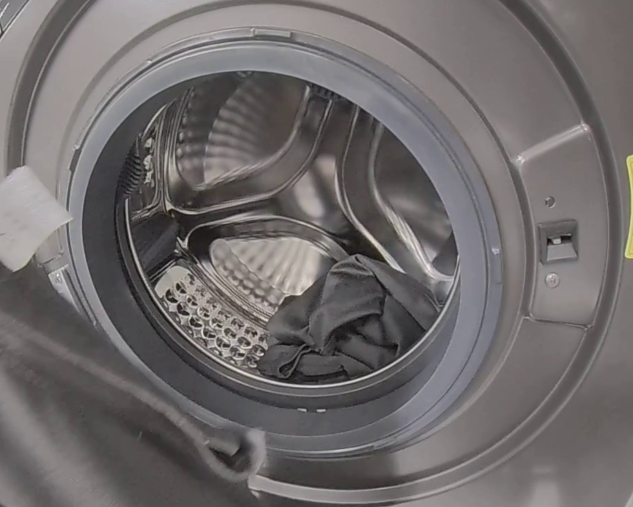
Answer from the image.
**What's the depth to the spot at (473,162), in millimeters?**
184 millimeters

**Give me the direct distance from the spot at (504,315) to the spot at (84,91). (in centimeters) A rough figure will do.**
30 centimeters

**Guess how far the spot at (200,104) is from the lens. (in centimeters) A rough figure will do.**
50 centimeters

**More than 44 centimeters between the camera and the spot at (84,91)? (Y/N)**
N

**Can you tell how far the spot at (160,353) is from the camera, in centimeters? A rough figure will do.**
33 centimeters

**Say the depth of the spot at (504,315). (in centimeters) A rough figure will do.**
21 centimeters

